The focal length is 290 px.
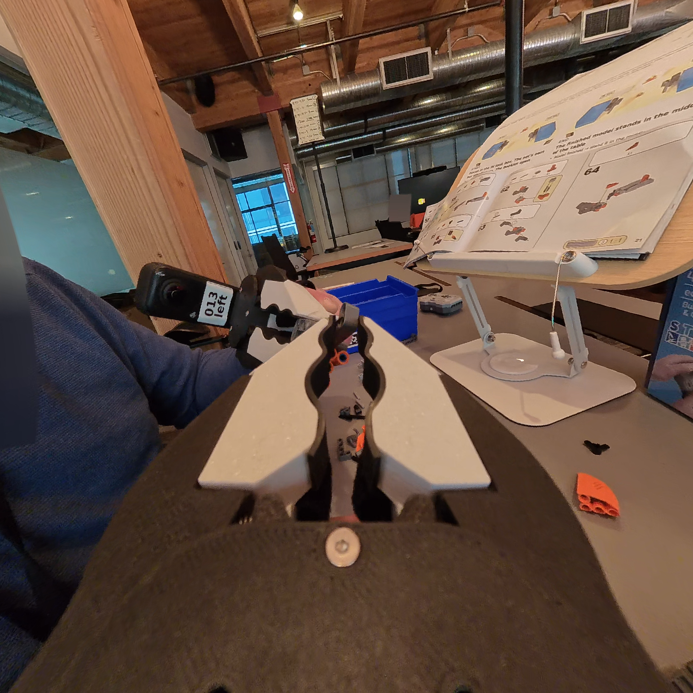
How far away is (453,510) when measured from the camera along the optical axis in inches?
2.33

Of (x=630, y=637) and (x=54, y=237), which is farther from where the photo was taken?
(x=54, y=237)

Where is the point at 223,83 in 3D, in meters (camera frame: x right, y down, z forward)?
(-1.762, -3.780, 4.180)

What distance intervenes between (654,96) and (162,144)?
0.86 metres

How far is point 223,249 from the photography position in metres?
4.84

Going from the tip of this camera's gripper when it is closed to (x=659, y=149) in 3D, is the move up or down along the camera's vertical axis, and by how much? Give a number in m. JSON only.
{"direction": "up", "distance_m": 0.153}

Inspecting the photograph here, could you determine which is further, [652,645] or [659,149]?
[659,149]

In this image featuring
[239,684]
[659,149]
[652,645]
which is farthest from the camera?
[659,149]

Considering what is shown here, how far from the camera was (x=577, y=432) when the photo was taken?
302mm

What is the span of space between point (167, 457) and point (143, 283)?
0.740ft

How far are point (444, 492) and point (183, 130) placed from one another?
17.945 feet

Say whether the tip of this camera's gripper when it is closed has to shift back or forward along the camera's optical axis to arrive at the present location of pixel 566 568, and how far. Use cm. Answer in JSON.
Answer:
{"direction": "back", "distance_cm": 10.2}

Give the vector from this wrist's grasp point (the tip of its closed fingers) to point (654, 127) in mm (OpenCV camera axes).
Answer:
(272, -178, 104)

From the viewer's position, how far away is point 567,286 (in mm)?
308

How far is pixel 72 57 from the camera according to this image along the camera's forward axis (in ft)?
1.85

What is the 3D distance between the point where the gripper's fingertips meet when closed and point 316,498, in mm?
222

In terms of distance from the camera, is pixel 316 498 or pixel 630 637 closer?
pixel 630 637

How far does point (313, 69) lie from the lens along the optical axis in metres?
4.18

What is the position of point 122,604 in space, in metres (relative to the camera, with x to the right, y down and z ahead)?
(-0.033, 0.038, 0.043)

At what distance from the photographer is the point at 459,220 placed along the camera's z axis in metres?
0.40

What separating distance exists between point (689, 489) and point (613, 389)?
136 millimetres

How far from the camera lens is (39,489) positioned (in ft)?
0.74

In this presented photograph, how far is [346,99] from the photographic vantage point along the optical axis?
3973mm

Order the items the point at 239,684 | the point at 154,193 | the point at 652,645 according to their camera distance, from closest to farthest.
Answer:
the point at 239,684 < the point at 652,645 < the point at 154,193

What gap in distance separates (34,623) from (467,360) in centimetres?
52.2

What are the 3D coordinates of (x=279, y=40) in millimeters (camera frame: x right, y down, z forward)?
(-866, -3939, 3740)

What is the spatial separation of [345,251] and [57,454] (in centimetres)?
259.9
